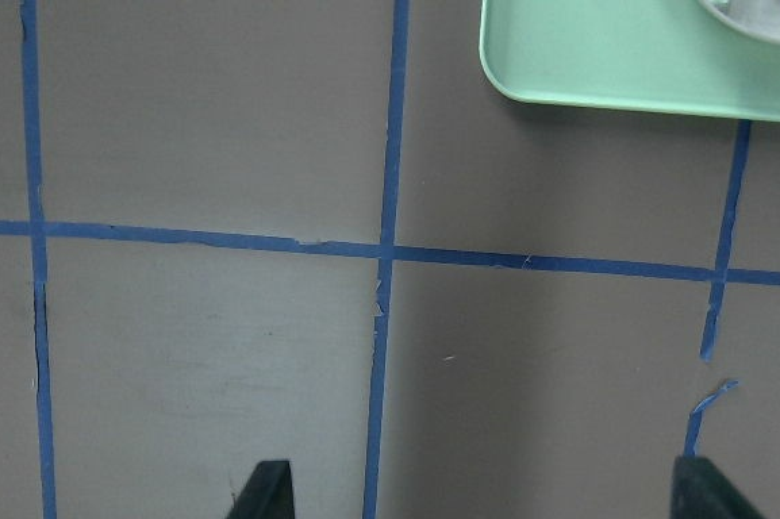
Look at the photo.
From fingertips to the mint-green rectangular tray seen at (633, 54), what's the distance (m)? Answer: ~0.362 m
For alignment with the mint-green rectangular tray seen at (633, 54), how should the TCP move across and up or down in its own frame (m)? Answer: right 0.114 m; up 0.159 m
